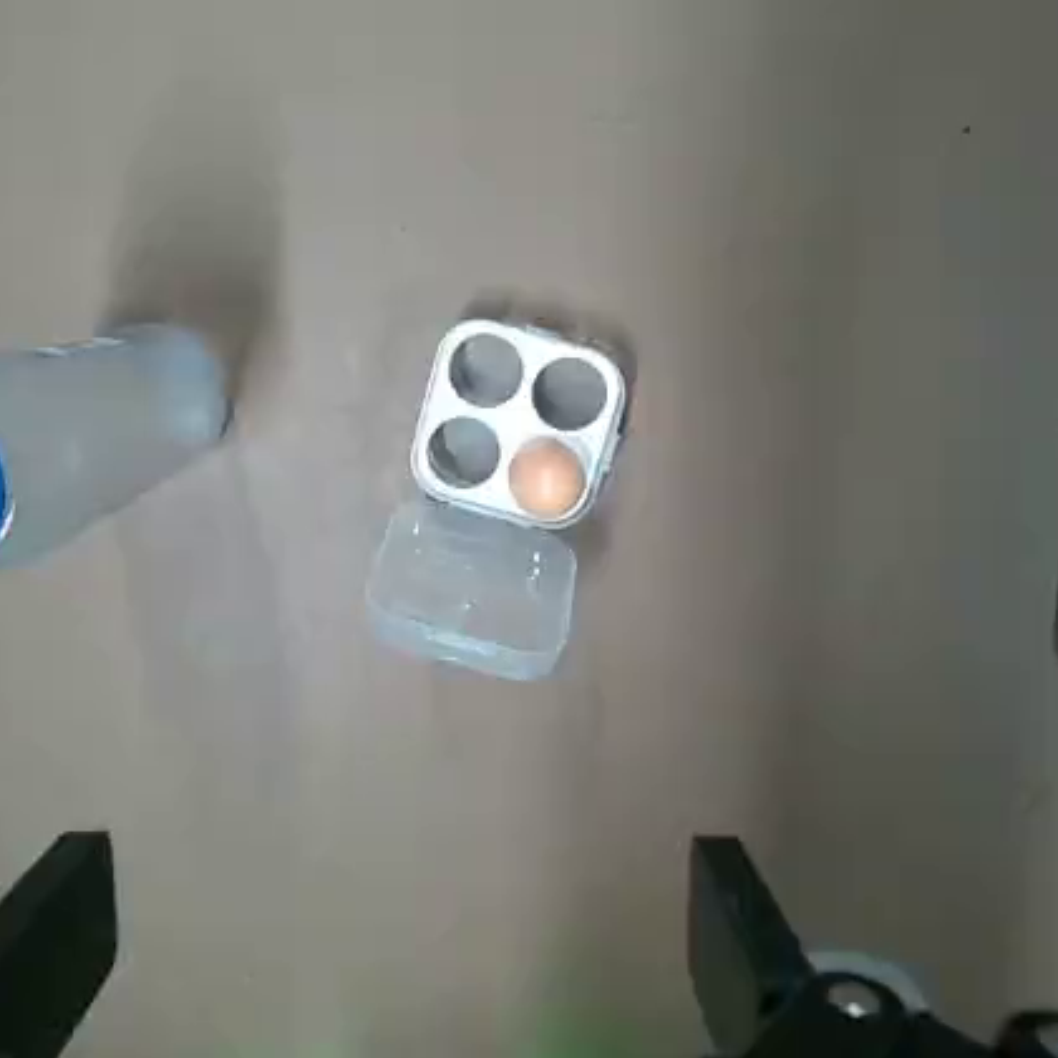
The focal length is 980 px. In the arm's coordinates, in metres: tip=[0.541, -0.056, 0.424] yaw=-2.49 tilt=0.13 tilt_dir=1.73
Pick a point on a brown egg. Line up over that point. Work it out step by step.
Brown egg: pixel (547, 474)
Going straight down, the gripper lands at: (499, 455)
Offset right in the image ≈ 0.026 m
Offset up in the image ≈ -0.007 m
Image right, in the arm's axes = (cos(yaw), sin(yaw)) = (cos(-2.49), sin(-2.49)) = (-0.795, -0.606)
Image up, in the arm's axes = (-sin(yaw), cos(yaw)) = (0.606, -0.795)
Move = offset right * image right + offset up * image up = 0.026 * (-0.795, -0.606) + (-0.007) * (0.606, -0.795) = (-0.025, -0.010) m
New position = tip + move = (0.541, -0.056) + (-0.025, -0.010) = (0.516, -0.066) m
Distance to move = sqrt((-0.025)^2 + (-0.010)^2) = 0.027 m
Lined up before moving (within 0.02 m)? 0.027 >= 0.02, so no
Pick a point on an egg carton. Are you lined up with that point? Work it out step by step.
Egg carton: pixel (510, 386)
Going straight down, the gripper lands at: (499, 455)
Offset right in the image ≈ 0.005 m
Offset up in the image ≈ 0.036 m
Image right, in the arm's axes = (cos(yaw), sin(yaw)) = (cos(-2.49), sin(-2.49)) = (-0.795, -0.606)
Image up, in the arm's axes = (-sin(yaw), cos(yaw)) = (0.606, -0.795)
Move = offset right * image right + offset up * image up = 0.005 * (-0.795, -0.606) + 0.036 * (0.606, -0.795) = (0.018, -0.032) m
New position = tip + move = (0.541, -0.056) + (0.018, -0.032) = (0.559, -0.088) m
Distance to move = sqrt(0.018^2 + (-0.032)^2) = 0.037 m
Lined up (within 0.02 m)? 0.037 >= 0.02, so no
